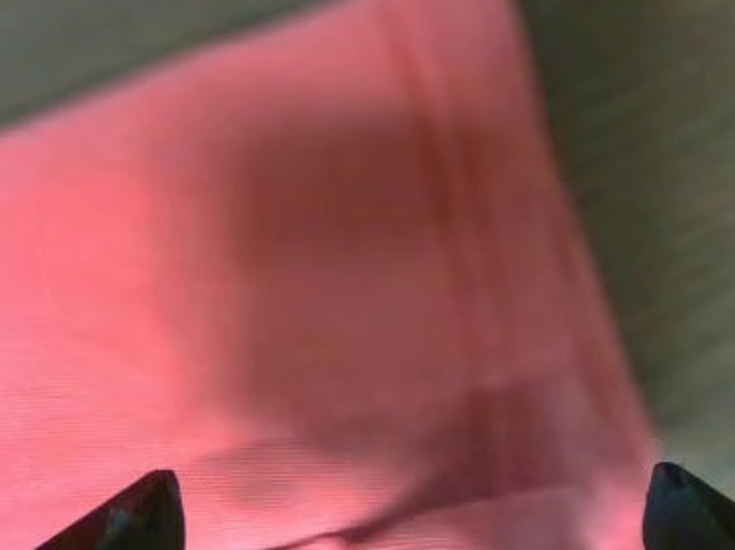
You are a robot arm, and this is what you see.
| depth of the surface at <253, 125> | 5.2 inches |
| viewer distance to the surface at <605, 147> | 4.9 inches |
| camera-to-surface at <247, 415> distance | 5.1 inches |
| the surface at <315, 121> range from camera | 5.1 inches |
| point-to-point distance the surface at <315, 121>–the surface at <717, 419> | 3.8 inches |
